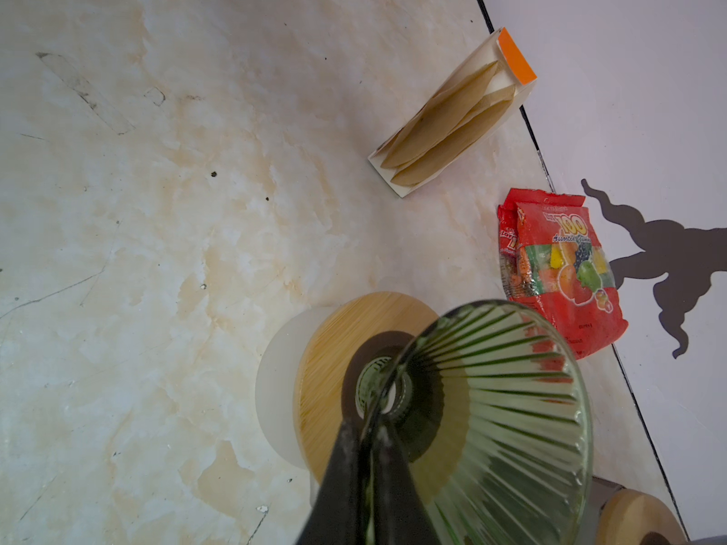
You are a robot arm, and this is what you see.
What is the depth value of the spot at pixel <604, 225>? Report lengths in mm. about 443 mm
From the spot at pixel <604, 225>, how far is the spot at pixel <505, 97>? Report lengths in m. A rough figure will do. about 0.30 m
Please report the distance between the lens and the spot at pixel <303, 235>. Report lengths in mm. about 259 mm
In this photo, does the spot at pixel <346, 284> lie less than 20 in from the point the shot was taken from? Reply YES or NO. YES
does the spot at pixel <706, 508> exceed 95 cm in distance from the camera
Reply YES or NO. NO
